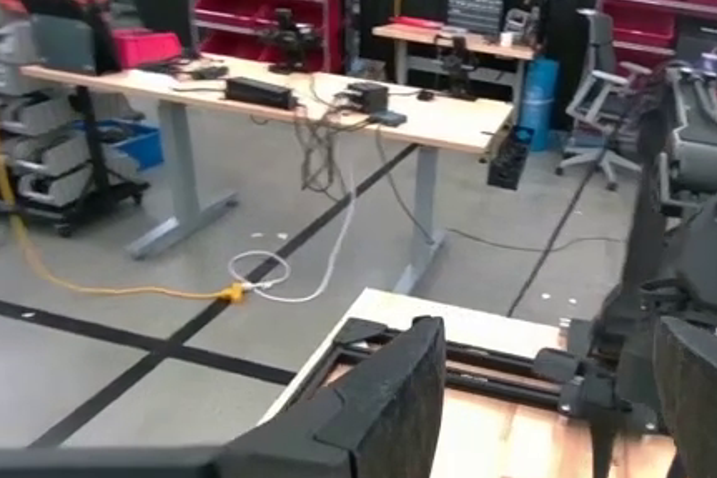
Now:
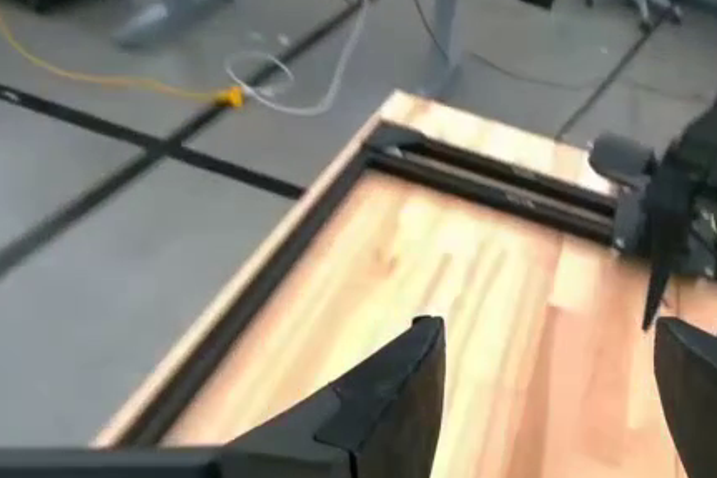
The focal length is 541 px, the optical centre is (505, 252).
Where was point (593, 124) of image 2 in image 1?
[573, 281]
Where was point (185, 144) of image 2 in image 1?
[187, 343]
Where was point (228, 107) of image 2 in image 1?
[230, 303]
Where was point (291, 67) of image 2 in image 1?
[289, 261]
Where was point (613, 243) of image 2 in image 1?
[560, 410]
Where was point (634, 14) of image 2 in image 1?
[601, 177]
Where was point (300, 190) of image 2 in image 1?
[290, 378]
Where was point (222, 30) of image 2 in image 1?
[226, 234]
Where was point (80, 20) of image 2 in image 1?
[100, 240]
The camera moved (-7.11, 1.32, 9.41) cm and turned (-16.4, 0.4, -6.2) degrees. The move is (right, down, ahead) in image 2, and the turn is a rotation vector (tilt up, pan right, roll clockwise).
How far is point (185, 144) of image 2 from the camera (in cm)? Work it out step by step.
In image 1: (187, 343)
Lens distortion: small
Corrected for the turn = (187, 343) rotated by (16.4, -0.4, 6.2) degrees = (182, 152)
Disparity in y = 152 − 144 = 8 px, too small to triangulate
Depth by eye ≈ 186.3 cm
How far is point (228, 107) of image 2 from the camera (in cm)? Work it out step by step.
In image 1: (230, 303)
Lens distortion: small
Corrected for the turn = (230, 303) rotated by (16.4, -0.4, 6.2) degrees = (224, 115)
Disparity in y = 115 − 107 = 8 px, too small to triangulate
Depth by eye ≈ 205.8 cm
